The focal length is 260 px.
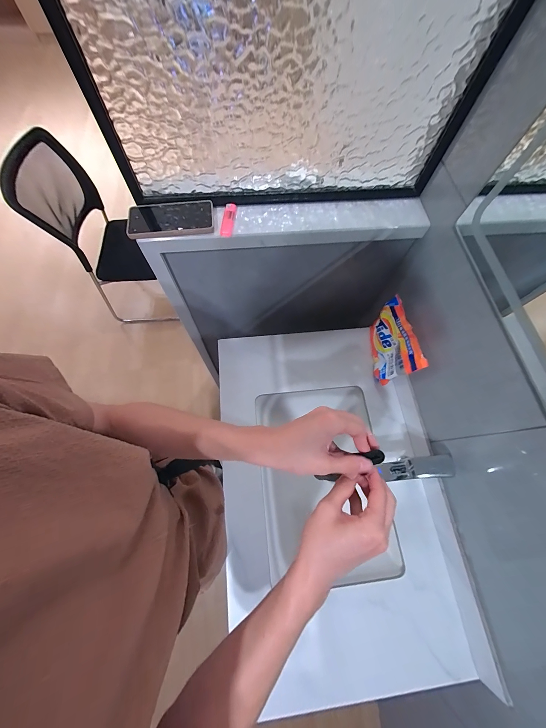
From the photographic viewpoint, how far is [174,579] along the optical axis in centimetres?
31.5

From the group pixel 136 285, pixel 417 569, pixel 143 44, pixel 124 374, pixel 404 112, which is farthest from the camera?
pixel 136 285

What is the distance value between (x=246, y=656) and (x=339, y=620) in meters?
0.382

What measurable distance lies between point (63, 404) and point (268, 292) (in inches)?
20.94

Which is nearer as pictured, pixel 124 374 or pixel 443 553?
pixel 443 553

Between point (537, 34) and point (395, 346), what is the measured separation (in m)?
0.515

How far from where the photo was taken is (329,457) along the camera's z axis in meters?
0.308

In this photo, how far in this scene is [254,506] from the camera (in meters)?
0.642

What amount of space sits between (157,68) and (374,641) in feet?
3.382

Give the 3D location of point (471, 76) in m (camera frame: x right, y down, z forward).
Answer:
(0.318, -0.459, 0.412)

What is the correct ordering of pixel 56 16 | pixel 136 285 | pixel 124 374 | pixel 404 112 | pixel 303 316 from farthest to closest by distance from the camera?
pixel 136 285 > pixel 124 374 > pixel 303 316 > pixel 404 112 > pixel 56 16

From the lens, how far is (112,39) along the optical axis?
1.056 ft

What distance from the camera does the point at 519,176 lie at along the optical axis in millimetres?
571

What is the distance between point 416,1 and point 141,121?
40.9 cm

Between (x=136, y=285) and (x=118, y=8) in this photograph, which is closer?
(x=118, y=8)

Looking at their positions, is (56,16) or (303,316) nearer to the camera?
(56,16)

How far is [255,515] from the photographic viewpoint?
2.063 ft

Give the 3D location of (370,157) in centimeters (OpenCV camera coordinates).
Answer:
(19.0, -40.1, 50.1)

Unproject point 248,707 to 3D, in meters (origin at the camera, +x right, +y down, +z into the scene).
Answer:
(-0.025, 0.343, 0.258)

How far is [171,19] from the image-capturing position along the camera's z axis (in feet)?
1.024

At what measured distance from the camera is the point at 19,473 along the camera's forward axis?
20.7 centimetres

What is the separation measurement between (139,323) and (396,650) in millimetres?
1722

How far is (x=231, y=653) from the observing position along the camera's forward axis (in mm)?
287
